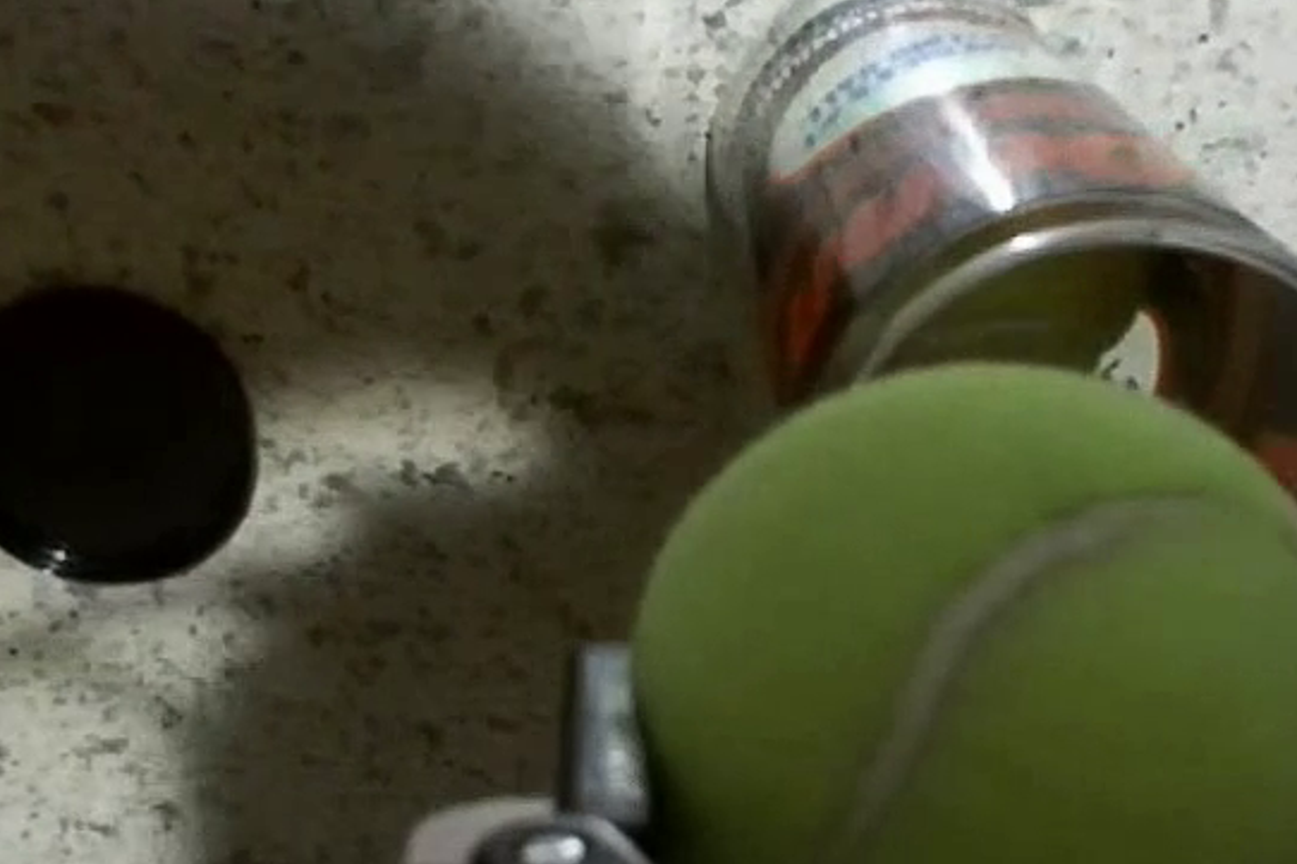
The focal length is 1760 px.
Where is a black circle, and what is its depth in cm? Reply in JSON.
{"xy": [89, 396], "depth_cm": 42.8}
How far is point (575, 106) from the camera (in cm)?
40.9
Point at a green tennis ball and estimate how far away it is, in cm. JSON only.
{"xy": [1003, 659], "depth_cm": 13.7}
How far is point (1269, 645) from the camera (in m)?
0.137
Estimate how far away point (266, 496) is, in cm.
44.9
